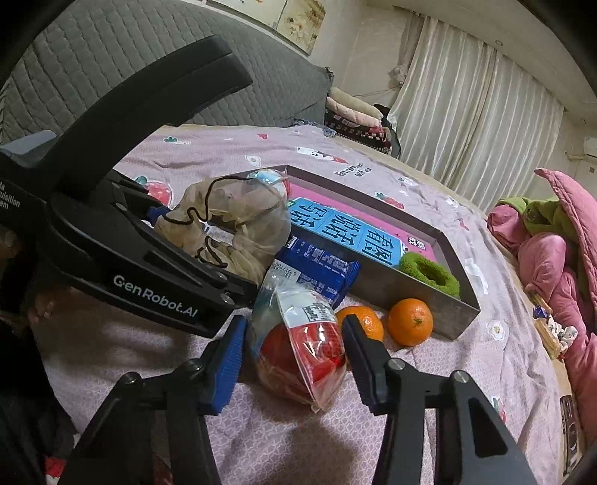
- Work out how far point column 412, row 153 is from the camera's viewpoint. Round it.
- 228 centimeters.
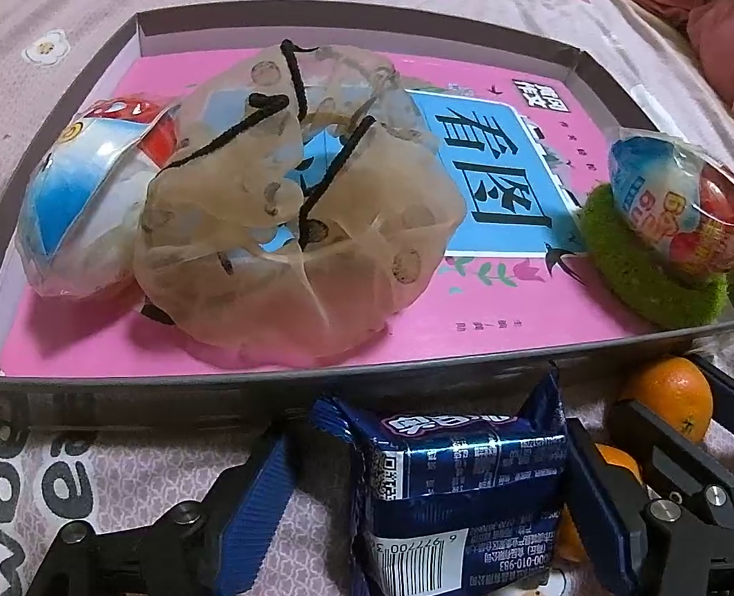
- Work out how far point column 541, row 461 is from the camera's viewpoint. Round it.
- 9 centimeters.
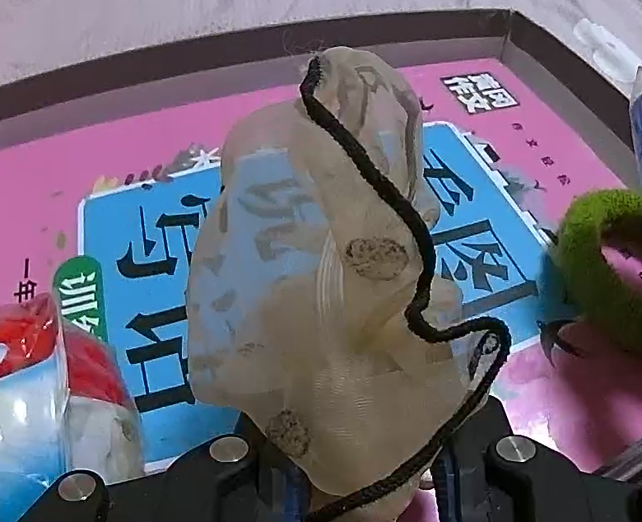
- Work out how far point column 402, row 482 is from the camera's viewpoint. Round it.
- 8 centimeters.
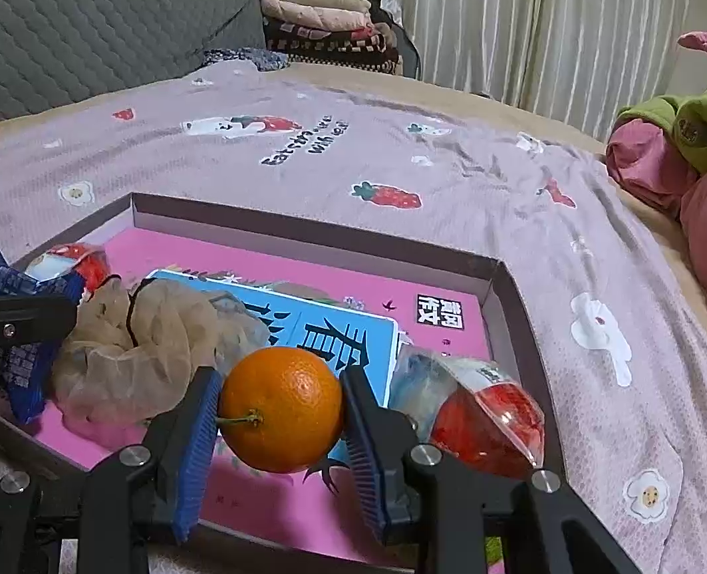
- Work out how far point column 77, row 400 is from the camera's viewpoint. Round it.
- 14 centimeters.
